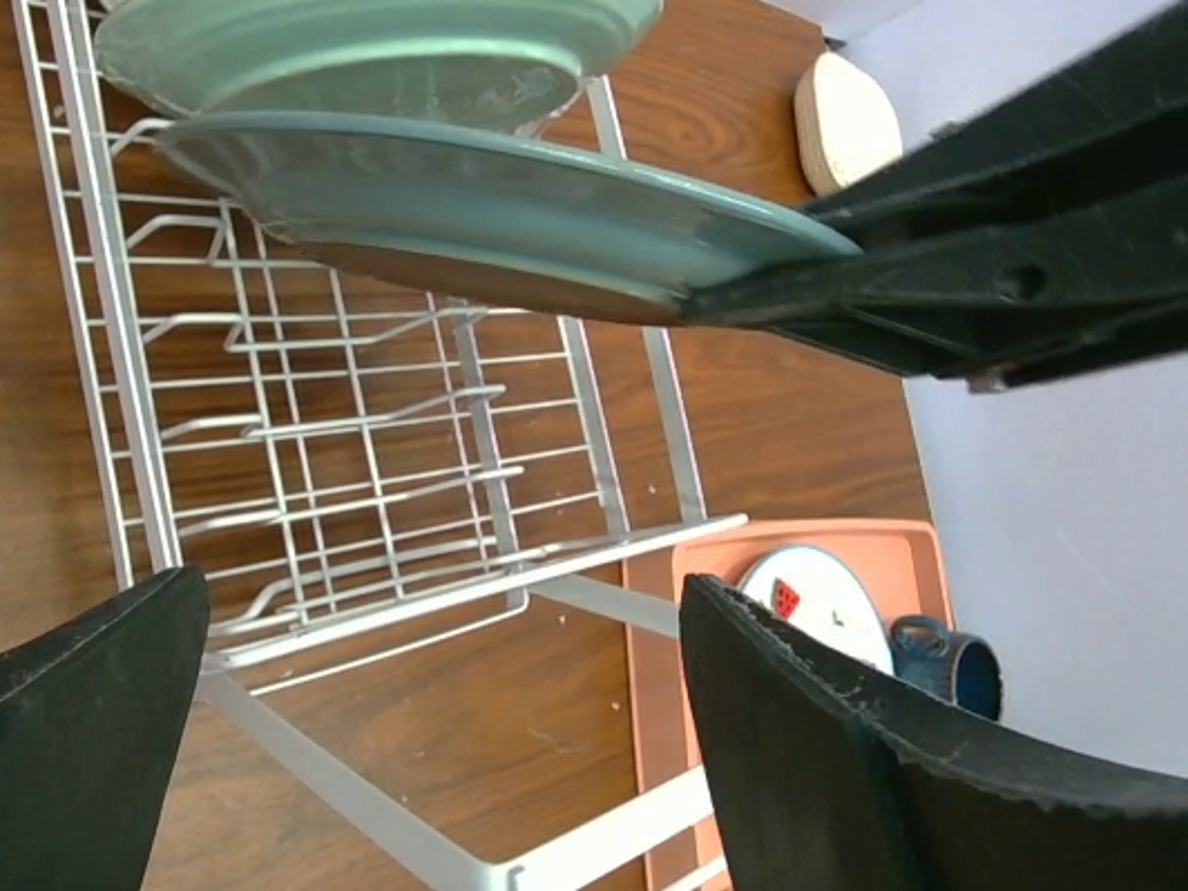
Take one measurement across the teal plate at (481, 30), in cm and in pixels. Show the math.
Physical size: about 17.1 cm
Edge pixels: (113, 12), (642, 36)
Size in the image = sqrt((642 - 113)^2 + (36 - 12)^2) = 530 px
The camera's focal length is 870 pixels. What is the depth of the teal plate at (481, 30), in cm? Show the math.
Depth = focal length * physical size / size in the image = 870 * 17.1 / 530 = 28.1 cm
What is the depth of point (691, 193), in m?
0.184
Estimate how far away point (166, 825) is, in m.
0.357
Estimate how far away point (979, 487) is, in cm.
81.5
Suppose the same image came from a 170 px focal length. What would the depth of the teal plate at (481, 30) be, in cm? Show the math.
Depth = focal length * physical size / size in the image = 170 * 17.1 / 530 = 5.5 cm
